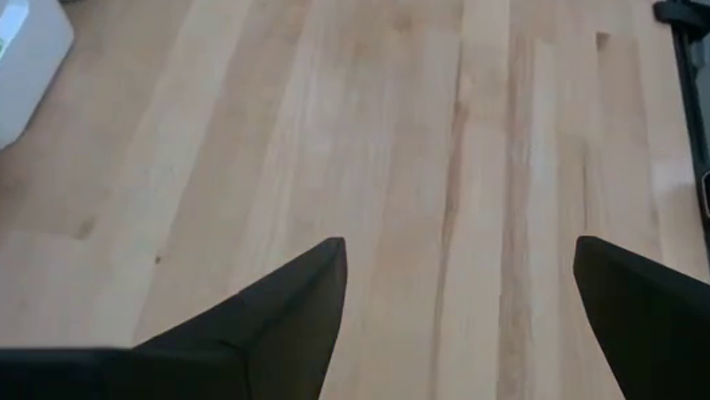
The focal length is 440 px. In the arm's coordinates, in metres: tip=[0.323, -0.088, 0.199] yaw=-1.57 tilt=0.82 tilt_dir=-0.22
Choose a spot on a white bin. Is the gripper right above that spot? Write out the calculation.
White bin: at (28, 35)
Where the gripper would land: (363, 332)
Offset right in the picture ≈ -0.231 m
Offset up in the picture ≈ 0.172 m
Picture right, in the arm's axes = (cos(yaw), sin(yaw)) = (cos(-1.57), sin(-1.57)) = (0.001, -1.000)
Picture up, in the arm's axes = (-sin(yaw), cos(yaw)) = (1.000, 0.001)
Move = offset right × picture right + offset up × picture up = -0.231 × (0.001, -1.000) + 0.172 × (1.000, 0.001) = (0.172, 0.231) m
Target = tip + move = (0.323, -0.088) + (0.172, 0.231) = (0.495, 0.143) m
Distance to move = √(0.172² + 0.231²) = 0.288 m
Lined up (within 0.02 m)? 0.288 ≥ 0.02, so no
